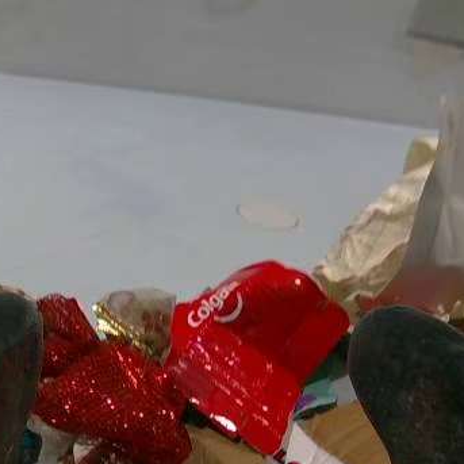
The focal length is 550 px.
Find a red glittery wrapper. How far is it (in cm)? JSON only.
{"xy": [104, 394], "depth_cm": 16.8}
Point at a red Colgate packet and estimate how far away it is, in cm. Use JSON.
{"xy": [252, 340], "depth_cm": 24.6}
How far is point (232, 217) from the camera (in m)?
0.42
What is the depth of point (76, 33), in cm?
80.7
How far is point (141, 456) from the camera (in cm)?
16.3
